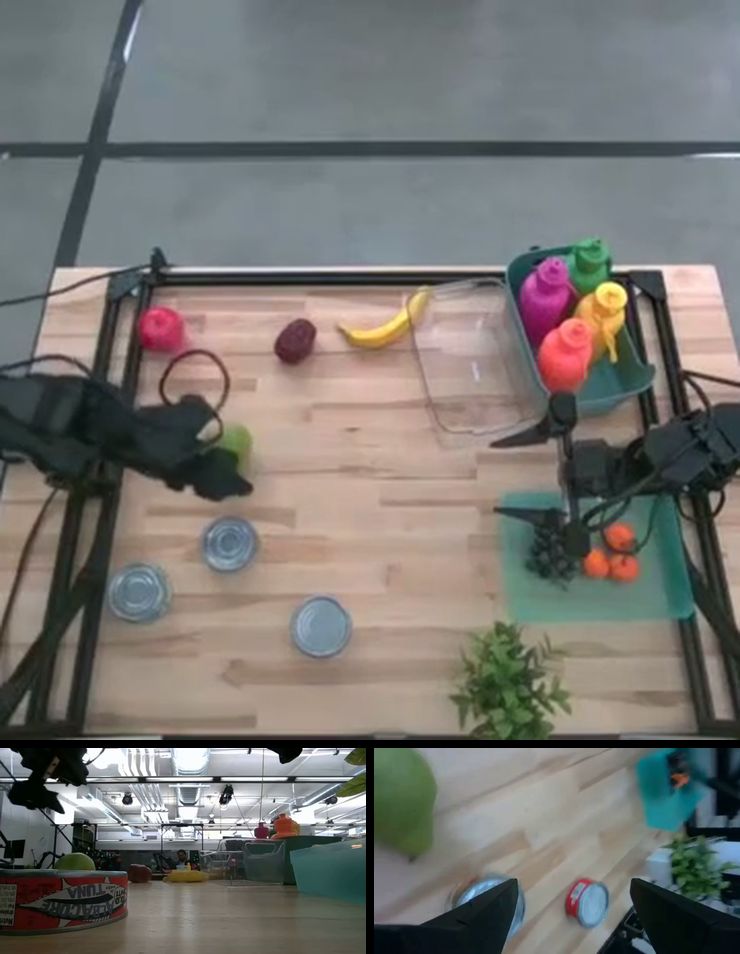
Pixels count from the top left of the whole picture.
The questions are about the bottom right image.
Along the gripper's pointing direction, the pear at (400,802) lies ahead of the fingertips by 4 centimetres.
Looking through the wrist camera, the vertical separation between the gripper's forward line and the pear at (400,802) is 4 centimetres up.
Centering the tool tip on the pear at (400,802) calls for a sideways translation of 12 centimetres left.
